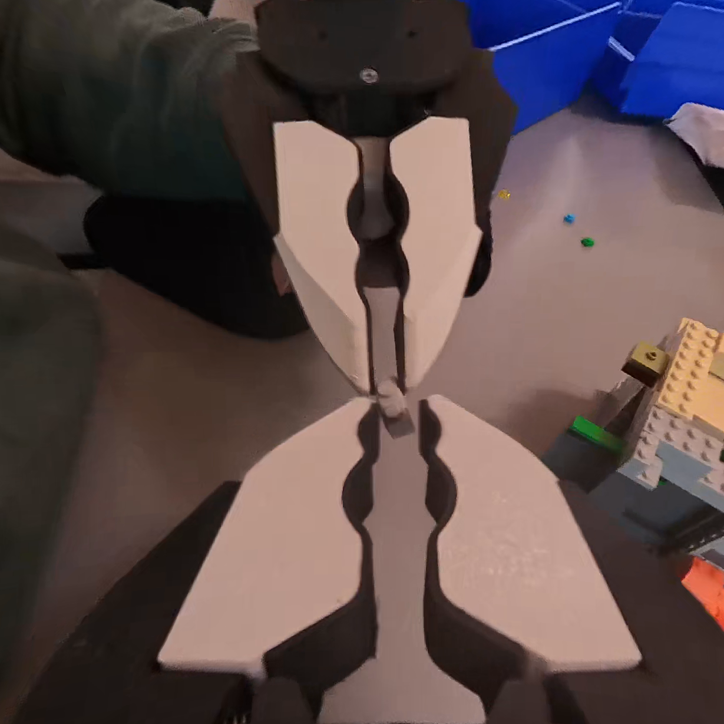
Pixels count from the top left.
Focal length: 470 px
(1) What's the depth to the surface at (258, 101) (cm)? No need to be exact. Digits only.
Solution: 17
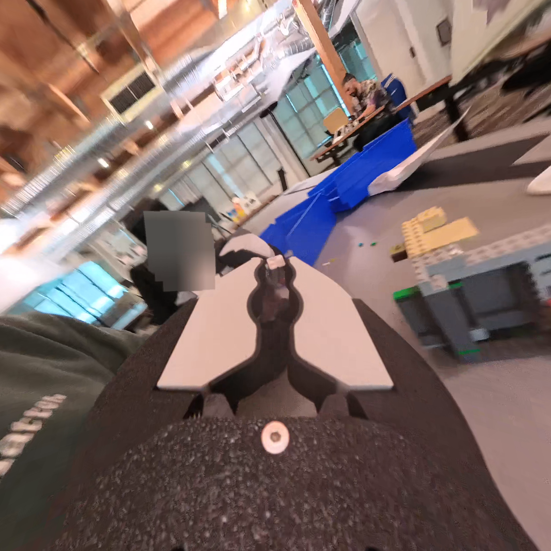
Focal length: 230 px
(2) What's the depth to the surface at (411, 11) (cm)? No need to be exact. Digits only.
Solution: 360
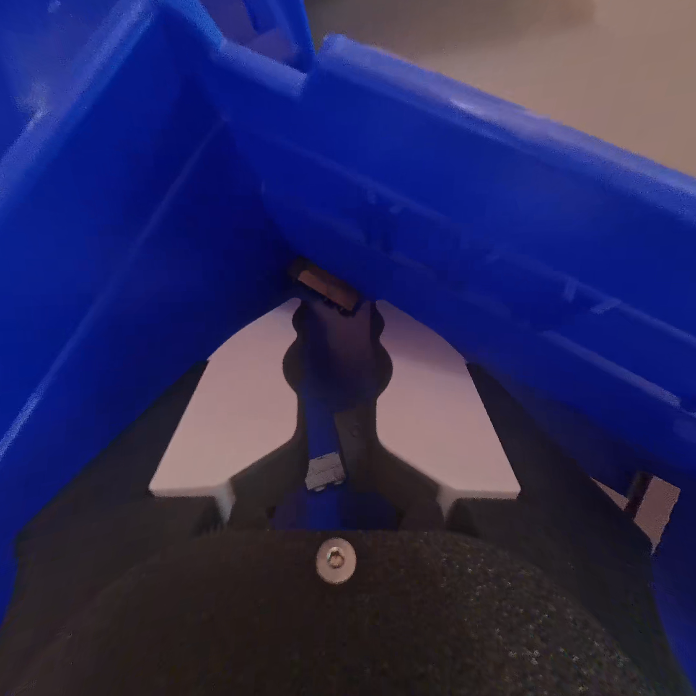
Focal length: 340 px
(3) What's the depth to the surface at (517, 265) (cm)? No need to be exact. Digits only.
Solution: 7
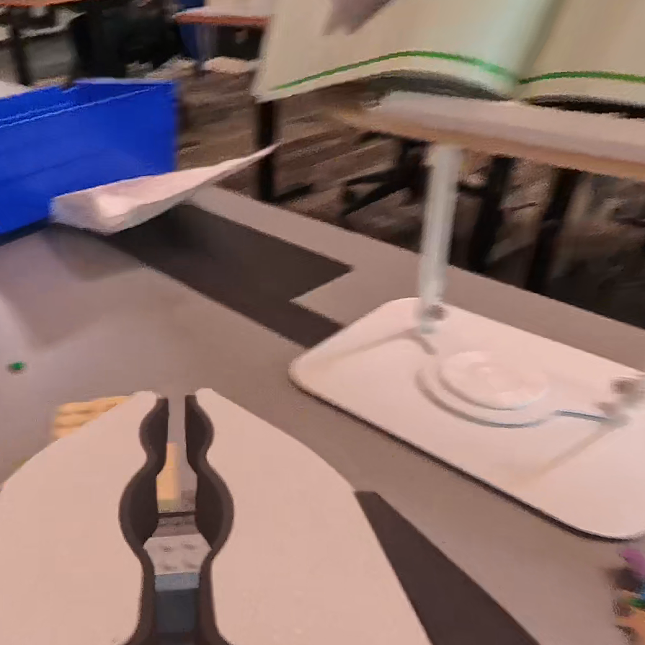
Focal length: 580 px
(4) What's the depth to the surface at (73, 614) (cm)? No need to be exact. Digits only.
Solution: 6
